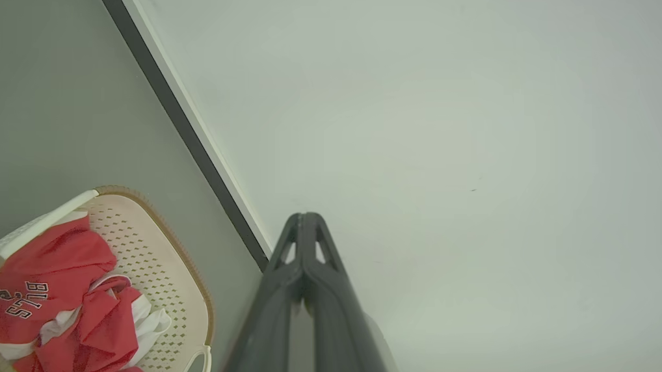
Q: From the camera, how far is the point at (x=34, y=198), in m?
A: In this image, the depth of the point at (x=34, y=198) is roughly 0.378 m.
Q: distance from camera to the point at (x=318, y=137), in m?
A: In this image, the depth of the point at (x=318, y=137) is roughly 0.664 m.
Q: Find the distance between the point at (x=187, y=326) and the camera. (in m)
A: From the lens, the point at (x=187, y=326) is about 0.464 m away.
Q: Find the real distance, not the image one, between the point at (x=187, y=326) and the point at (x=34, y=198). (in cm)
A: Straight-line distance, the point at (x=187, y=326) to the point at (x=34, y=198): 28.3 cm.
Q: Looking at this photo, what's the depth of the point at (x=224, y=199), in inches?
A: In this image, the depth of the point at (x=224, y=199) is roughly 29.4 in.
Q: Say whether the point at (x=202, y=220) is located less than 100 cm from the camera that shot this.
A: Yes
